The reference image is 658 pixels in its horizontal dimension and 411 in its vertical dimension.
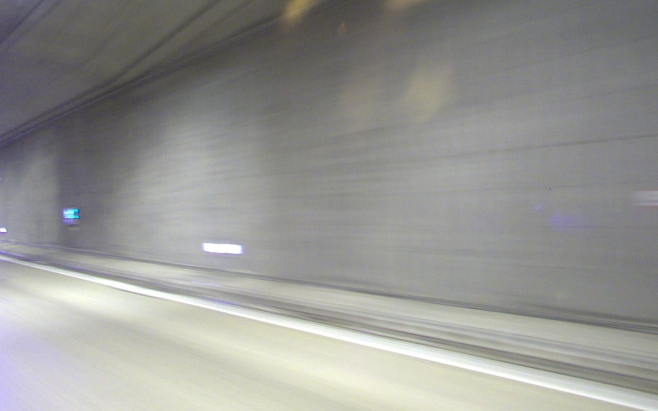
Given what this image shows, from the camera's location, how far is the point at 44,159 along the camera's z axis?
59.9ft

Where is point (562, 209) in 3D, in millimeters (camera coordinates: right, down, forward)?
(2751, 48, 5362)

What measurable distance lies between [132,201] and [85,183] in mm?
3437

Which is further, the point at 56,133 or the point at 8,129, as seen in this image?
the point at 8,129

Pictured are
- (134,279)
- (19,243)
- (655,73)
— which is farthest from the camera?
(19,243)

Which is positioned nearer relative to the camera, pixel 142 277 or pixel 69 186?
pixel 142 277

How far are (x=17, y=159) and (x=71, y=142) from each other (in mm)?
7211

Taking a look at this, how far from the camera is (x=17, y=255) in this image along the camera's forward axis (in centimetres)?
1780

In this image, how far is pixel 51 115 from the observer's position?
16.6 meters

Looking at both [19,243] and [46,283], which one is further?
[19,243]

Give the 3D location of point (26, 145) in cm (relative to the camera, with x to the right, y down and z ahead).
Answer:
(-1291, -248, 1990)

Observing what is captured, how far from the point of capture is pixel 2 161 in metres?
23.3

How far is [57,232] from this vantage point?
57.7 ft

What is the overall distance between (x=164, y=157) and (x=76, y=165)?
617 centimetres

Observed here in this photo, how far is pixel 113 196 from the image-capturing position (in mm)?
13746

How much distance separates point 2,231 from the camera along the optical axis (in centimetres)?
2389

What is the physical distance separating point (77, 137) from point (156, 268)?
664cm

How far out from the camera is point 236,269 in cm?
972

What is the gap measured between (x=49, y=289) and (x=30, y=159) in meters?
12.5

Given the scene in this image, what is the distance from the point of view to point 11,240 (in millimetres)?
22520

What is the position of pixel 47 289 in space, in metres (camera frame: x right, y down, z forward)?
(-6.03, 1.75, 9.94)

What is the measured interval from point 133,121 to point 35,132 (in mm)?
8528

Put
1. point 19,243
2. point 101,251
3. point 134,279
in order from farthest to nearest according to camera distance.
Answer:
1. point 19,243
2. point 101,251
3. point 134,279
